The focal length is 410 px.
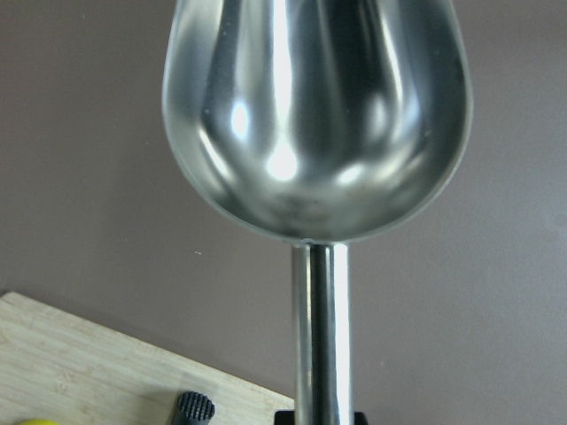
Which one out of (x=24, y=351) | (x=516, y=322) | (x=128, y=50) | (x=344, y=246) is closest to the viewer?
(x=344, y=246)

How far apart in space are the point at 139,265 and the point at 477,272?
0.947 feet

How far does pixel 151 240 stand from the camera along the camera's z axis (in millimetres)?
336

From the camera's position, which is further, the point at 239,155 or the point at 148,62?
the point at 148,62

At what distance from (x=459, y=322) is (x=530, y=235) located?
9.7cm

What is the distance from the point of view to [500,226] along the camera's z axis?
13.75 inches

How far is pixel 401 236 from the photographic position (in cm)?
34.7

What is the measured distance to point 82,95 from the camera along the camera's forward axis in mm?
314

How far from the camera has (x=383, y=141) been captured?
11.4 cm

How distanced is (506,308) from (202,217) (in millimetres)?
278

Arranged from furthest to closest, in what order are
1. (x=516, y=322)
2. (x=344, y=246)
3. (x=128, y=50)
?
(x=516, y=322), (x=128, y=50), (x=344, y=246)

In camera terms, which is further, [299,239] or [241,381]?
[241,381]

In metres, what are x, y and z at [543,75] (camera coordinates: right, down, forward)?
(0.209, -0.109, 0.329)

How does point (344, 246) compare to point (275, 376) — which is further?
point (275, 376)

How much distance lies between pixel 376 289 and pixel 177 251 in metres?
0.172

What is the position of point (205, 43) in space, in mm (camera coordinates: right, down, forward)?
(-22, -47, 116)

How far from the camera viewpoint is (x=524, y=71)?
32.7 centimetres

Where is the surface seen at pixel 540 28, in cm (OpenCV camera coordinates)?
(20.3, -14.4, 32.2)

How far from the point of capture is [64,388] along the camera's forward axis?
339 millimetres

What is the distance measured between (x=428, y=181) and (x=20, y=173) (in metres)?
0.325

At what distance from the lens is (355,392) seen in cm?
37.1

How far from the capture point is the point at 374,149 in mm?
113
